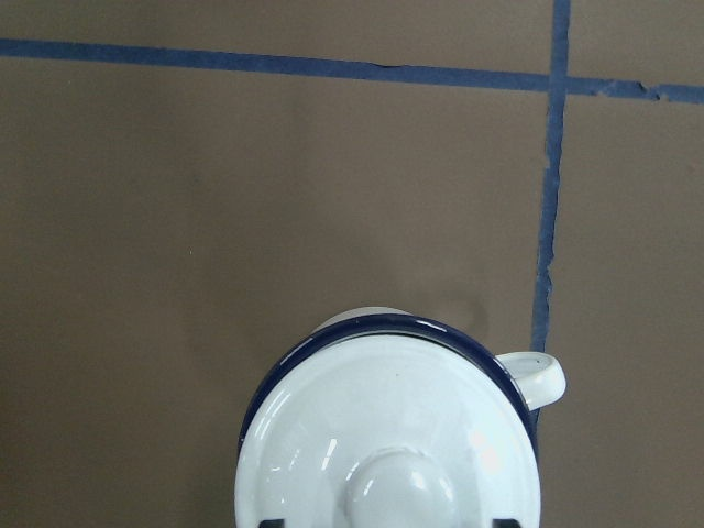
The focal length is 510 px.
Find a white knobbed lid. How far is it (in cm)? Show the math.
Position in the image: (396, 440)
Edges: (246, 431), (526, 431)
Span in pixels = 526 - 246 = 280 px
Physical span ~ 9.3 cm
Depth = focal length * physical span / span in pixels = 510 * 9.3 / 280 = 16.9 cm
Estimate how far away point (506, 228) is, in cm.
28.6
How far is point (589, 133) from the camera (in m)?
0.285
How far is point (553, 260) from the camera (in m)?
0.287
